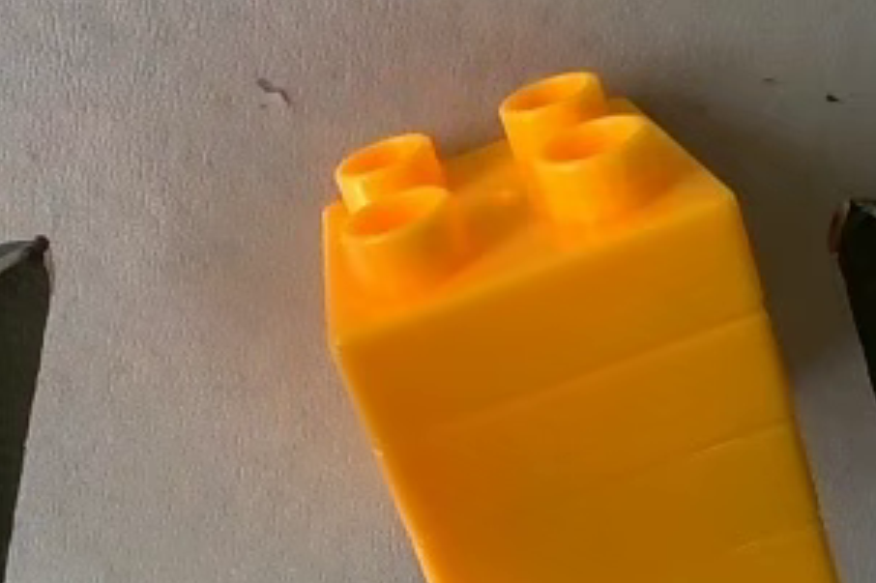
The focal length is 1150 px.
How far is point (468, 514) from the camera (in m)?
0.086
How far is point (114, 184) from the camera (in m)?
0.109
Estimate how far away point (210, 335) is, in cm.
11.4
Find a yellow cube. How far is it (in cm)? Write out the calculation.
Location: (552, 337)
Edges: (376, 443), (767, 323)
Size in pixels = sqrt((767 - 376)^2 + (443 - 323)^2) = 409 px
True size ≈ 2.9 cm
Depth = focal length * true size / size in pixels = 1150 * 2.9 / 409 = 8.2 cm
